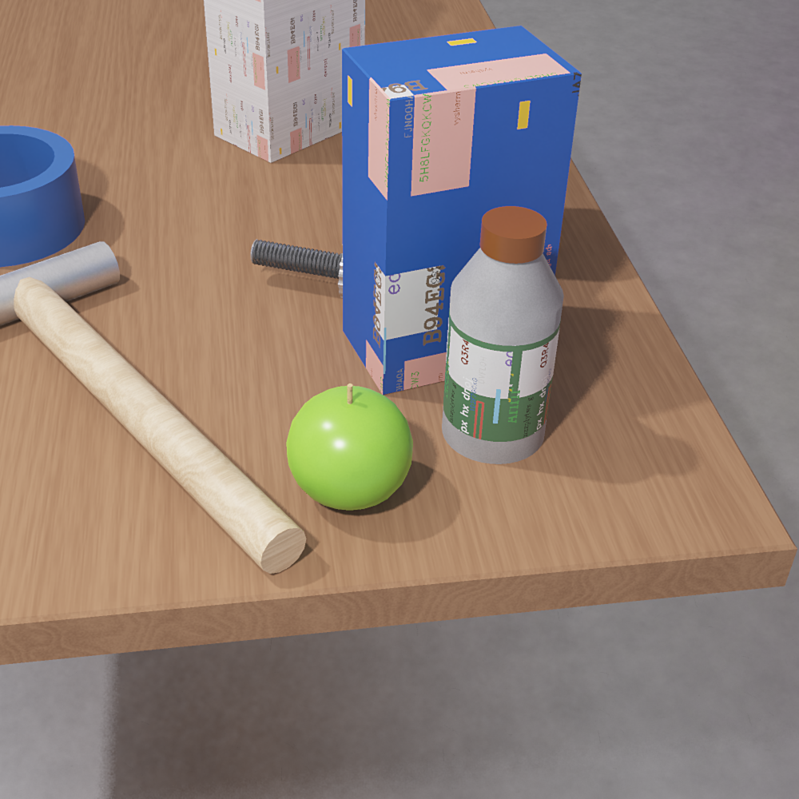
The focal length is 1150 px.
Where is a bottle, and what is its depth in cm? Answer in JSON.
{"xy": [502, 341], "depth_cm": 54.2}
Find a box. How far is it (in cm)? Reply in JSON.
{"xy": [439, 178], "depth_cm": 56.0}
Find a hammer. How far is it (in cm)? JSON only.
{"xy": [143, 403], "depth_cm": 58.0}
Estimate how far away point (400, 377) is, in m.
0.628
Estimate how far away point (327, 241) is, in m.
0.756
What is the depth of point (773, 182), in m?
2.250
